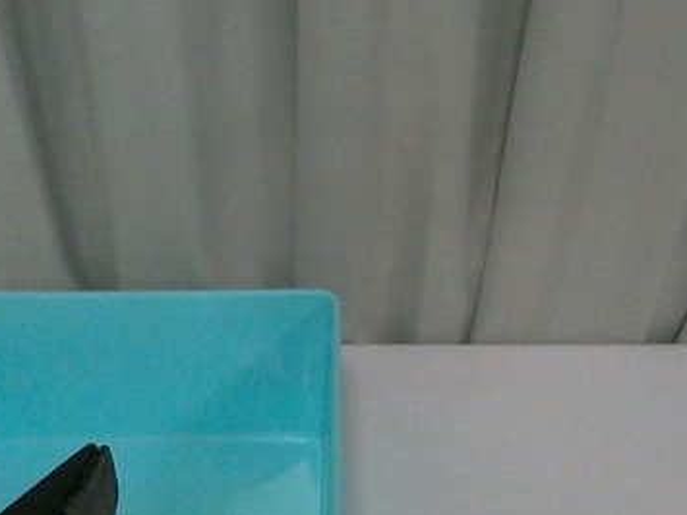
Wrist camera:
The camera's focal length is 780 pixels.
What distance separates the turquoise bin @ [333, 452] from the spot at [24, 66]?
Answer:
It's about 11.4 inches.
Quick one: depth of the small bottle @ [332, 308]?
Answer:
I can't answer that: there isn't a small bottle in the photo.
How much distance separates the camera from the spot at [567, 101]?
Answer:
About 18.1 inches.
